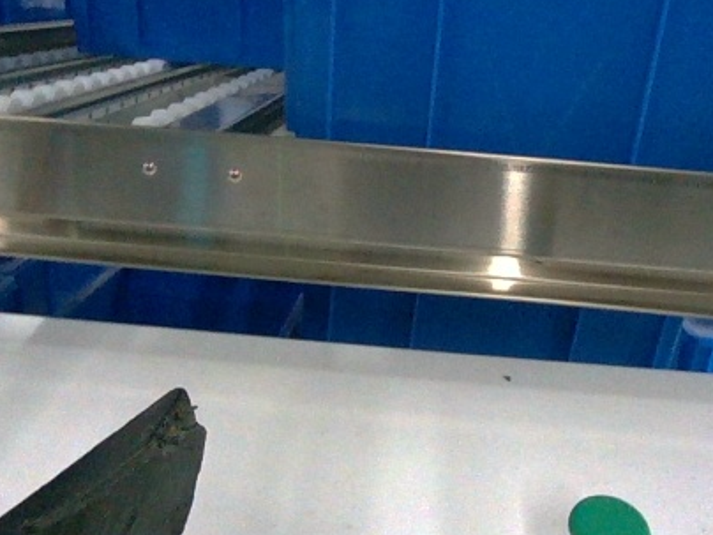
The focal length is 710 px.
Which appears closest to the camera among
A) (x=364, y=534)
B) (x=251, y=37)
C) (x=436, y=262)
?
(x=364, y=534)

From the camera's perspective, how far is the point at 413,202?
1.481 feet

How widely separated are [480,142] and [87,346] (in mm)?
331

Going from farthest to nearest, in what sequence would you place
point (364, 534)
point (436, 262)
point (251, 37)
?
point (251, 37) → point (436, 262) → point (364, 534)

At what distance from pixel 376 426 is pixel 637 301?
19.8 cm

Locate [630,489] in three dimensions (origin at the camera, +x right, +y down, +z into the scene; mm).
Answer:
(174, 142, 435)

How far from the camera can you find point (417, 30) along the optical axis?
43.3 cm

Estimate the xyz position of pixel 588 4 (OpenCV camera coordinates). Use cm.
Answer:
(14.0, -15.9, 41.2)

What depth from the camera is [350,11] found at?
43.4 cm

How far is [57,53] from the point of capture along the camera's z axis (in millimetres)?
988

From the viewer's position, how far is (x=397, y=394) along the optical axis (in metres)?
0.51

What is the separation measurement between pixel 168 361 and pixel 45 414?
0.287 ft

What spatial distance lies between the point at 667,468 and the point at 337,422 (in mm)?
222

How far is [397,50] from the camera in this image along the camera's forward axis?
44.0 centimetres

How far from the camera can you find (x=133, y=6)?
93.6cm

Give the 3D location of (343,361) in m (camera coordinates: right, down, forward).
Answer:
(-0.009, 0.071, 0.543)

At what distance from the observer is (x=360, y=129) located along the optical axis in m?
0.47

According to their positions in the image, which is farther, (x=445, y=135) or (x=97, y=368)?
(x=97, y=368)

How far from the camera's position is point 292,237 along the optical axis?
1.563 ft

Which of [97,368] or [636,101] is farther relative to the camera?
[97,368]

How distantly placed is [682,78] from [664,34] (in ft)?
0.10

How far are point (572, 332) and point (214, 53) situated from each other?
0.58m

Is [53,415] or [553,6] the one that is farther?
[53,415]
